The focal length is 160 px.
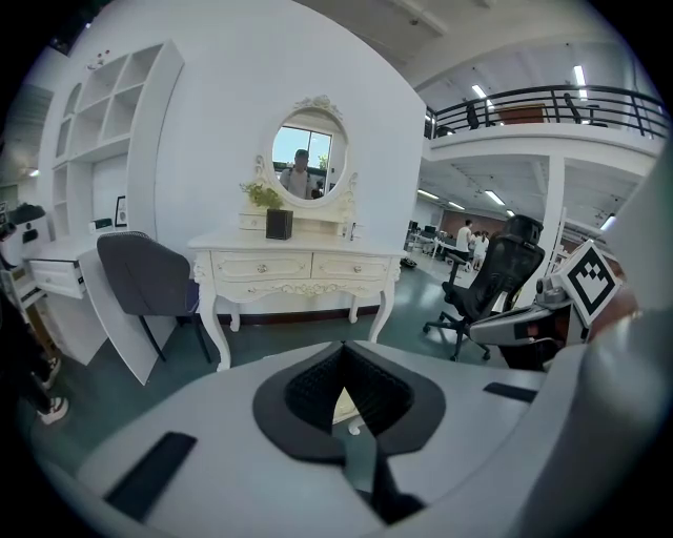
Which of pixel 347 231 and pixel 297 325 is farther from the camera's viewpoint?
pixel 297 325

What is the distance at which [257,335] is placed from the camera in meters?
1.02

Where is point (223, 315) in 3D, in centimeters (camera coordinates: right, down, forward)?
(-85.4, 37.0, 99.8)

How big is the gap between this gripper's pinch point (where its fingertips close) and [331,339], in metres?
1.14

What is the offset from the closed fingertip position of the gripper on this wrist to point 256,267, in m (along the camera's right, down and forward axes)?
(-0.323, -0.048, 0.455)

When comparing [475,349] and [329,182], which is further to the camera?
[475,349]

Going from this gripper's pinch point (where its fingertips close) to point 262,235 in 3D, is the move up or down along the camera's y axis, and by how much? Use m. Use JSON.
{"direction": "up", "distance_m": 0.189}

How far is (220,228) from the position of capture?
0.79 m

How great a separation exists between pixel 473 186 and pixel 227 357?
6.22 metres

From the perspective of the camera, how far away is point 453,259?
1136mm

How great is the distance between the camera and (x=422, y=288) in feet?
7.59

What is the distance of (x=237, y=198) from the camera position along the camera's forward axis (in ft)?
2.56

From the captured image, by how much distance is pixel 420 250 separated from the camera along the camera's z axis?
5.16 m

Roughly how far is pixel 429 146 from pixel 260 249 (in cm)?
400.0

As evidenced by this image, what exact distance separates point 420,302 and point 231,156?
7.531 feet

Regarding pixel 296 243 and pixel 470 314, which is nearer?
pixel 296 243

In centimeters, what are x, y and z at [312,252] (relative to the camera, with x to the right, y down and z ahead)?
(-10.7, -5.5, 64.6)

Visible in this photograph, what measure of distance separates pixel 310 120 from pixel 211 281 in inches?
40.89

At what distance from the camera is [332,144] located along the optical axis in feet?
2.84

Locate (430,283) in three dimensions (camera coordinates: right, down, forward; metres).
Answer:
(1.634, 0.308, 2.602)

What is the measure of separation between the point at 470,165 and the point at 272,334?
185.67 inches

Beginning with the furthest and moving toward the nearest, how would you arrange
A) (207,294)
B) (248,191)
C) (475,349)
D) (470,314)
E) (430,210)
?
(430,210) → (475,349) → (470,314) → (248,191) → (207,294)

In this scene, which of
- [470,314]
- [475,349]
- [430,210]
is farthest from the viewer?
[430,210]

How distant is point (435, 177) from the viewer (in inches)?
151.43

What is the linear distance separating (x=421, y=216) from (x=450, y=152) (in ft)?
9.52

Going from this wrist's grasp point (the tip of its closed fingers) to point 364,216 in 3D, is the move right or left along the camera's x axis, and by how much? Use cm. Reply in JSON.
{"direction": "right", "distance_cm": 17.2}

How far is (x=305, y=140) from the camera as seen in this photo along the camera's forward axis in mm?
807
